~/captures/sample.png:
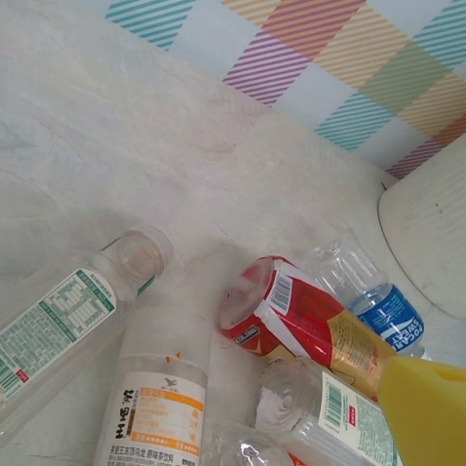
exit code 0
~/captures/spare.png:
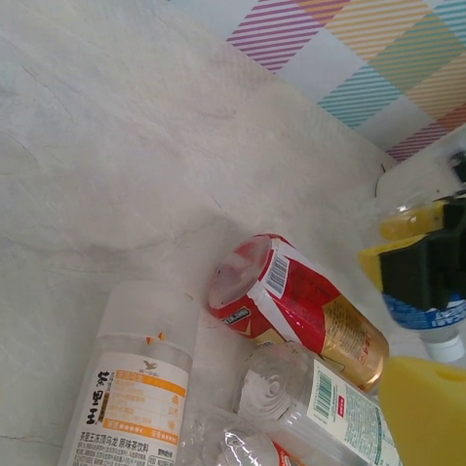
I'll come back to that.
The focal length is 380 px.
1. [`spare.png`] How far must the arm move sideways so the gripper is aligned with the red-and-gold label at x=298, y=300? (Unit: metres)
right: 0.078
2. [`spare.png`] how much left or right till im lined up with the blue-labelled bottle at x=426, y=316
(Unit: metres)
right: 0.193
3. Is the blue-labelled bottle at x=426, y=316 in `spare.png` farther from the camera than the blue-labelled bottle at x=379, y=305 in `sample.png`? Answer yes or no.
No.
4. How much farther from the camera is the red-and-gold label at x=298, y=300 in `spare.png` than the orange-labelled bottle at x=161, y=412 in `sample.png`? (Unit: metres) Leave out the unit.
0.062
